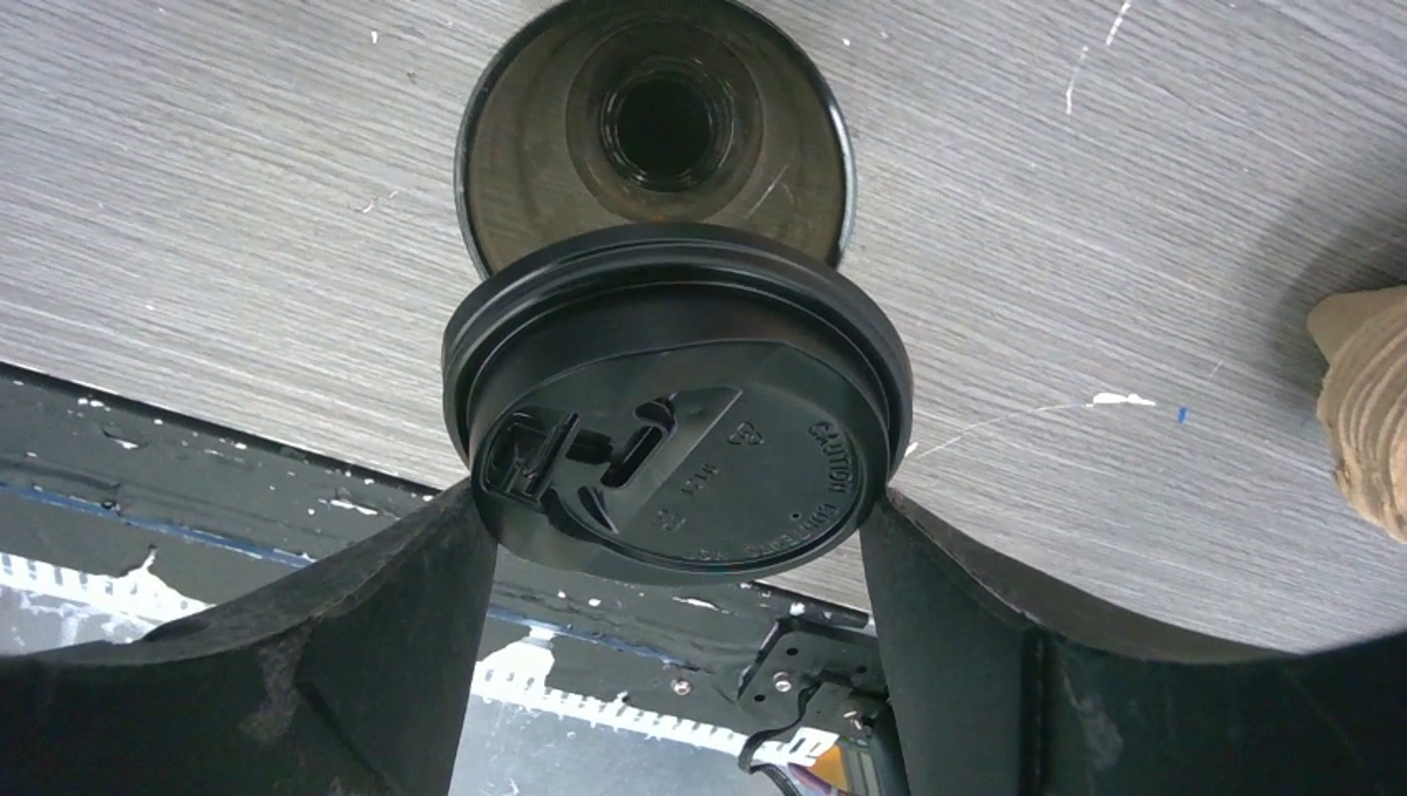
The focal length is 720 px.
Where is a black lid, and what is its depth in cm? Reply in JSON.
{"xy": [681, 382], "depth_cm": 11.1}
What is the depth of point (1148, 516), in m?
0.335
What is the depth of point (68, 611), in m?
0.352
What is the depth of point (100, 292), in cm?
26.8
